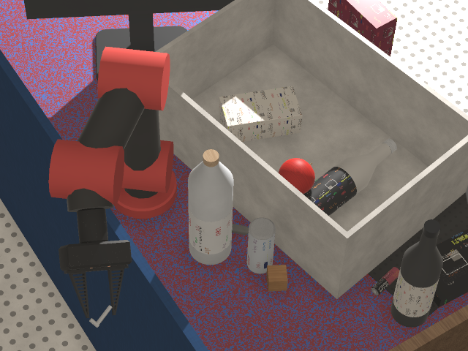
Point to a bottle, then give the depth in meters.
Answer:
(210, 210), 2.330 meters

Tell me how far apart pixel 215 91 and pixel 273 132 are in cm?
18.6

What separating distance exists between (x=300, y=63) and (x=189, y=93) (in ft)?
0.93

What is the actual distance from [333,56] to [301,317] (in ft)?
2.03

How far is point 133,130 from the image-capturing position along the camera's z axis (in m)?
2.27

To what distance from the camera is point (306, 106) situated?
8.994 feet

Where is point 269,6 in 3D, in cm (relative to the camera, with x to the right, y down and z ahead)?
(8.0, -38.2, 273.6)

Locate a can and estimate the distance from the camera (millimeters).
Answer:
(260, 245), 2386 millimeters

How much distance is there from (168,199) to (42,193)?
418mm

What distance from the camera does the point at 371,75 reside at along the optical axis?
2.62m

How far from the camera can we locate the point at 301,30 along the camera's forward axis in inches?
107.34

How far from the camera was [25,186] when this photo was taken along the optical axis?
9.745ft

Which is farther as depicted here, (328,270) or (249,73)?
(249,73)

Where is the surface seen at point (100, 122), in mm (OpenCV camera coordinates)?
(-245, -97, 2218)

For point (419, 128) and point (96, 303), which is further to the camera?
point (96, 303)

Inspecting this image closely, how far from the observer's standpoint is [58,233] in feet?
9.42

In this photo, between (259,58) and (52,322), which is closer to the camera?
(259,58)

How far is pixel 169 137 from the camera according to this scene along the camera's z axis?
262.4cm

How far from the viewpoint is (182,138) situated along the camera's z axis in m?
2.58
